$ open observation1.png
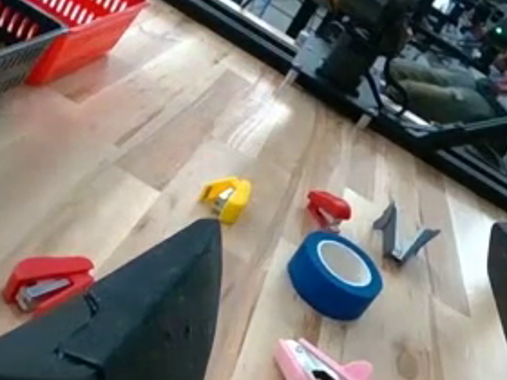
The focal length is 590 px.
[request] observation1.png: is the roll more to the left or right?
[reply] right
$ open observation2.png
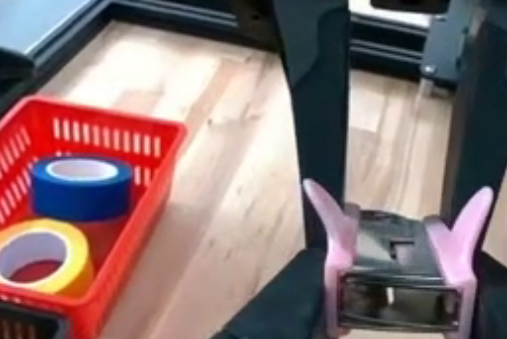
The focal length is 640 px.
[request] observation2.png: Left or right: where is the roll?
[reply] left
